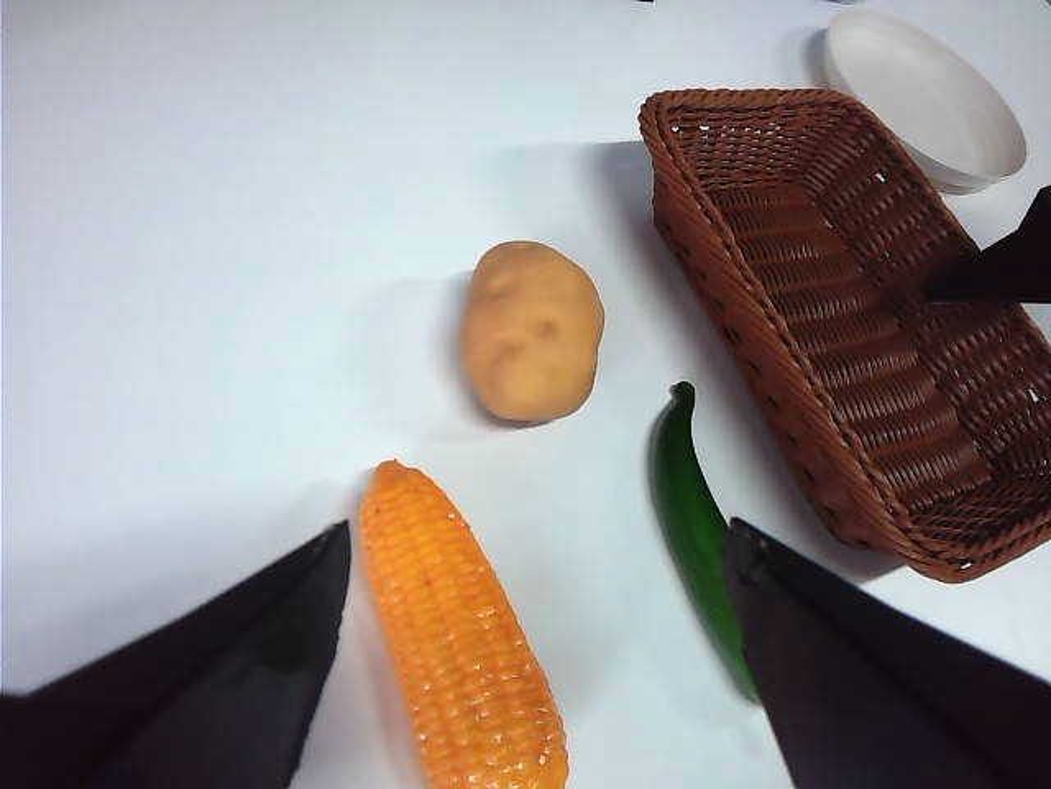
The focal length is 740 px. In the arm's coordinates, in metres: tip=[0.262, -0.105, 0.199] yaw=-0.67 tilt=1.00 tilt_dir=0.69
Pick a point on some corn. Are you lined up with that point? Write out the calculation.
Corn: pixel (462, 632)
Going straight down, the gripper lands at: (403, 710)
Offset right in the picture ≈ 0.014 m
Offset up in the picture ≈ 0.021 m
Picture right, in the arm's axes = (cos(yaw), sin(yaw)) = (cos(-0.67), sin(-0.67)) = (0.784, -0.621)
Picture up, in the arm's axes = (-sin(yaw), cos(yaw)) = (0.621, 0.784)
Move = offset right × picture right + offset up × picture up = 0.014 × (0.784, -0.621) + 0.021 × (0.621, 0.784) = (0.024, 0.008) m
Goal = tip + move = (0.262, -0.105) + (0.024, 0.008) = (0.286, -0.097) m
Distance to move = √(0.024² + 0.008²) = 0.025 m
Lined up (within 0.02 m)? 0.025 ≥ 0.02, so no
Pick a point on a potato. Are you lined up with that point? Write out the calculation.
Potato: pixel (529, 329)
Going straight down, the gripper lands at: (403, 710)
Offset right in the picture ≈ 0.032 m
Offset up in the picture ≈ 0.144 m
Picture right, in the arm's axes = (cos(yaw), sin(yaw)) = (cos(-0.67), sin(-0.67)) = (0.784, -0.621)
Picture up, in the arm's axes = (-sin(yaw), cos(yaw)) = (0.621, 0.784)
Move = offset right × picture right + offset up × picture up = 0.032 × (0.784, -0.621) + 0.144 × (0.621, 0.784) = (0.115, 0.093) m
Goal = tip + move = (0.262, -0.105) + (0.115, 0.093) = (0.377, -0.012) m
Distance to move = √(0.115² + 0.093²) = 0.148 m
Lined up (within 0.02 m)? 0.148 ≥ 0.02, so no
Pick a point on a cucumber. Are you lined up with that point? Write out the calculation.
Cucumber: pixel (698, 533)
Going straight down, the gripper lands at: (403, 710)
Offset right in the picture ≈ 0.126 m
Offset up in the picture ≈ 0.084 m
Picture right, in the arm's axes = (cos(yaw), sin(yaw)) = (cos(-0.67), sin(-0.67)) = (0.784, -0.621)
Picture up, in the arm's axes = (-sin(yaw), cos(yaw)) = (0.621, 0.784)
Move = offset right × picture right + offset up × picture up = 0.126 × (0.784, -0.621) + 0.084 × (0.621, 0.784) = (0.151, -0.012) m
Goal = tip + move = (0.262, -0.105) + (0.151, -0.012) = (0.413, -0.117) m
Distance to move = √(0.151² + (-0.012)²) = 0.151 m
Lined up (within 0.02 m)? 0.151 ≥ 0.02, so no
